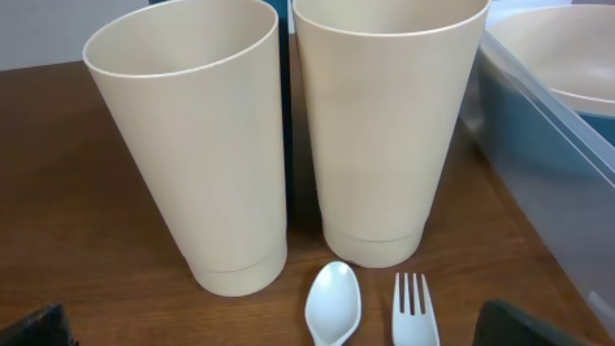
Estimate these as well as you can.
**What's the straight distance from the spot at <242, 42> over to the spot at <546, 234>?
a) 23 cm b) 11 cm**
a) 23 cm

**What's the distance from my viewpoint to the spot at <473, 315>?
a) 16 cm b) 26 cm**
b) 26 cm

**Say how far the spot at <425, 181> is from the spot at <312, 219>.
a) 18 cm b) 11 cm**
b) 11 cm

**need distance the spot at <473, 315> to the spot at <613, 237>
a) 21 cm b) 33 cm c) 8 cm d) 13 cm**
c) 8 cm

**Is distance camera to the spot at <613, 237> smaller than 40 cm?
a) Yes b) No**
a) Yes

